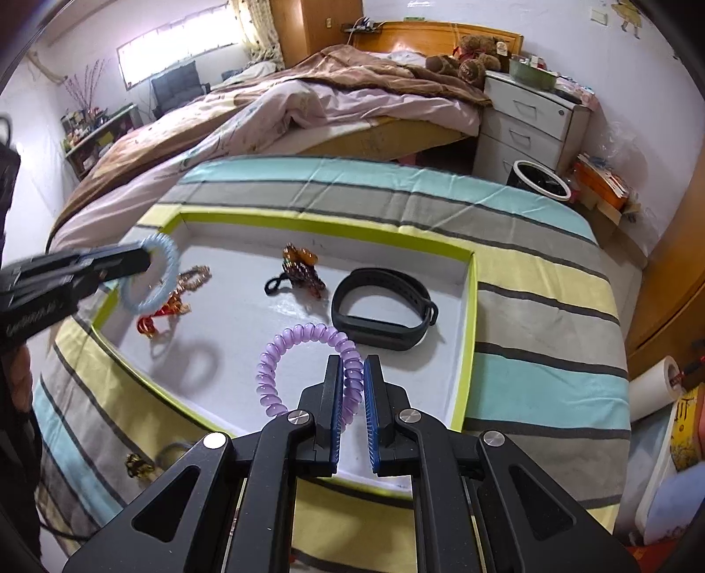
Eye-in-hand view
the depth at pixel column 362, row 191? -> 26.6 cm
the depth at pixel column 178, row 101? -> 156.5 cm
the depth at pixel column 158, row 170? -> 49.7 cm
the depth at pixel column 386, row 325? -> 15.3 cm
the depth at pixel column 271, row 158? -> 33.2 cm
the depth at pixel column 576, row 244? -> 20.6 cm
